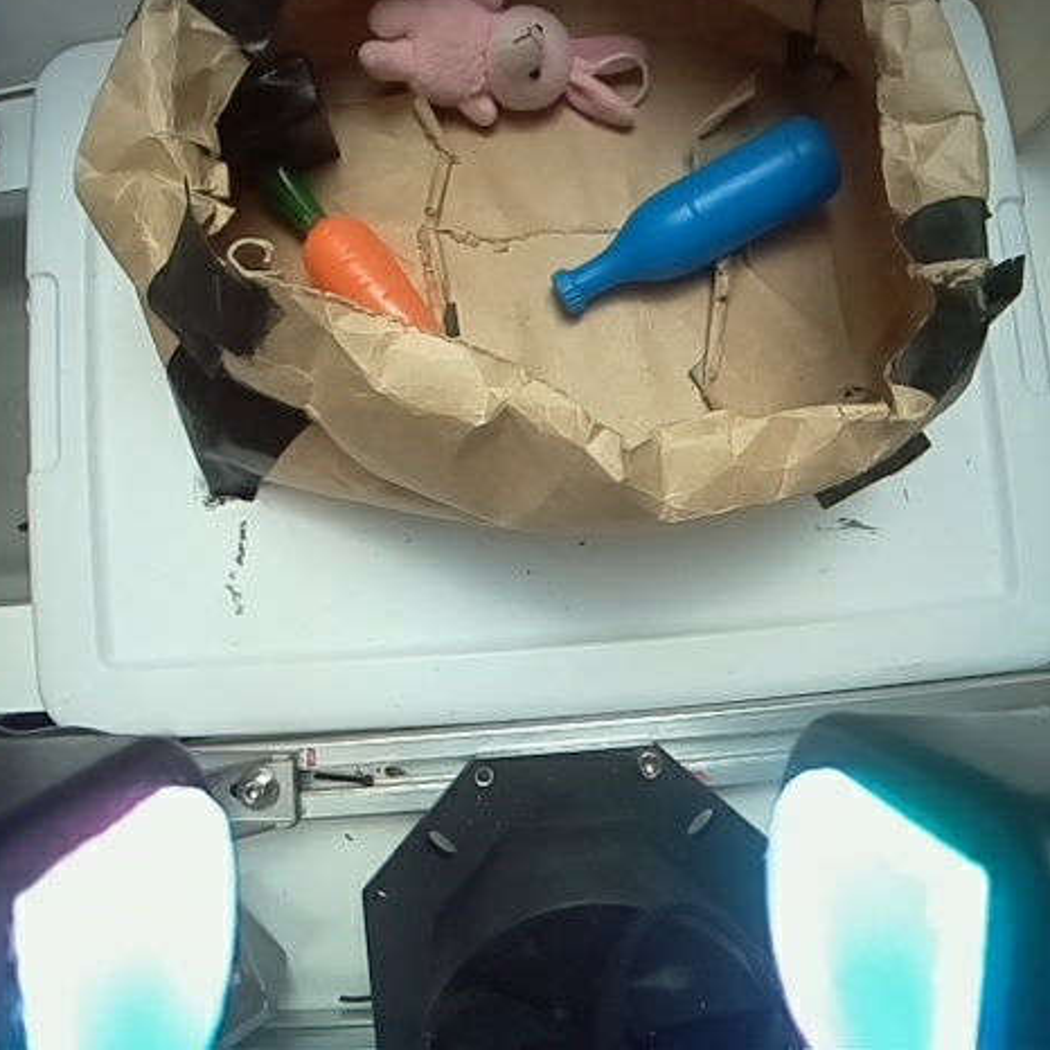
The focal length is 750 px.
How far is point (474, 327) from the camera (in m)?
0.289
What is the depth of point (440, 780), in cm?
27.4
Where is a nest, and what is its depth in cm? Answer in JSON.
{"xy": [535, 431], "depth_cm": 17.0}
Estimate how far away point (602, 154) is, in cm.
29.4
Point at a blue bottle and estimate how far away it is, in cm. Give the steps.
Pixel: (704, 215)
Edge pixels: (559, 301), (833, 145)
Size in the image = √((833 - 559)² + (301 - 145)²) = 315 px
Physical size ≈ 10.9 cm
Depth = focal length × physical size / size in the image = 750 × 10.9 / 315 = 26.0 cm
